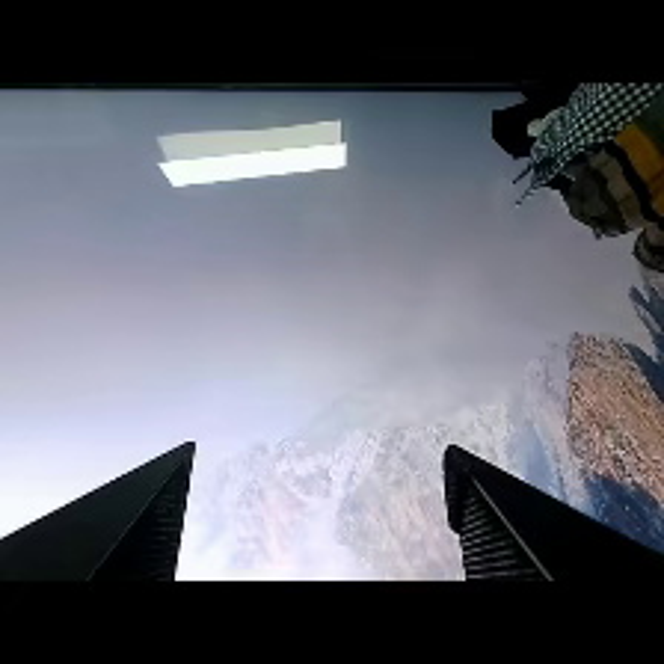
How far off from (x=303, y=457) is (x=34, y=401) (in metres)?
0.217

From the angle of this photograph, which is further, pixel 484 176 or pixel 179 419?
pixel 484 176

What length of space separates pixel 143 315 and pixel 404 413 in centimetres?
25.0

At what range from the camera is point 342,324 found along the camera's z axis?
0.693 m

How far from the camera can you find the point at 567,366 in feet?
2.497

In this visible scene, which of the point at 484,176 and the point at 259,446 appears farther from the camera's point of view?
the point at 484,176

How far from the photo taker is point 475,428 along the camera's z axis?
0.667 metres

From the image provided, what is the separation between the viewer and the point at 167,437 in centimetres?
56.2

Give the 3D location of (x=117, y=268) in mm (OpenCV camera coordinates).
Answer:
(-175, -70, 646)

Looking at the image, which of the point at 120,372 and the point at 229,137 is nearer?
the point at 120,372

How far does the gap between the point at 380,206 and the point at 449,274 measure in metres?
0.115

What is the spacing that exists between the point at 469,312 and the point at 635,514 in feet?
0.835

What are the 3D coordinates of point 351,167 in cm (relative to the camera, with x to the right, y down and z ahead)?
(5.0, -21.3, 85.1)

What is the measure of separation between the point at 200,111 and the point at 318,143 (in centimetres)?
14.5

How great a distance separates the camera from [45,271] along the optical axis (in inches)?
24.32

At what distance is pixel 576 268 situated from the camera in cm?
87.4

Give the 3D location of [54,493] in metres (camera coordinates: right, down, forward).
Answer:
(-0.182, 0.106, 0.508)

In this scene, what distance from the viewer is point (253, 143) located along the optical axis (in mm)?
818

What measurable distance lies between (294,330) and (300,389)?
0.067m

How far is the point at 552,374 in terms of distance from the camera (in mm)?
745

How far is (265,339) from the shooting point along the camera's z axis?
65.2 centimetres
